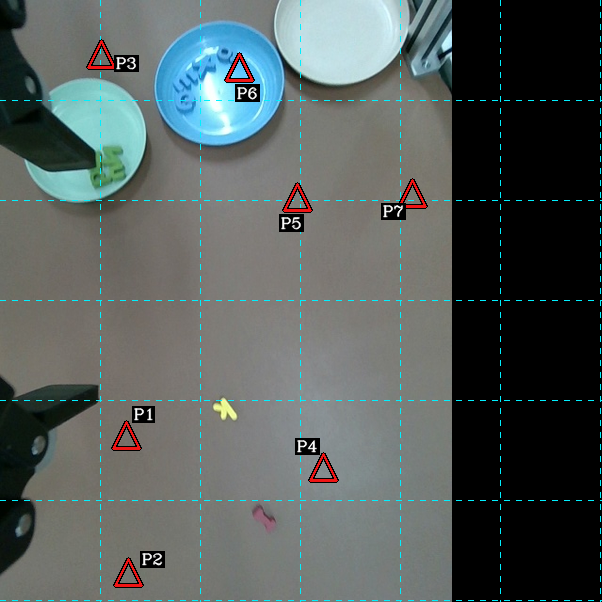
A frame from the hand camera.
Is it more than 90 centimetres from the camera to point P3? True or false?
False
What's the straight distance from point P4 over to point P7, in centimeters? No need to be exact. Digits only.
42
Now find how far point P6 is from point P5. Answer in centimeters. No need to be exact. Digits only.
23
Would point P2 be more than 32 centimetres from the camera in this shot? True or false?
True
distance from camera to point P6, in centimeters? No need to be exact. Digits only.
57
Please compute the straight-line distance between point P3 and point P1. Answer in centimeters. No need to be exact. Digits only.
62
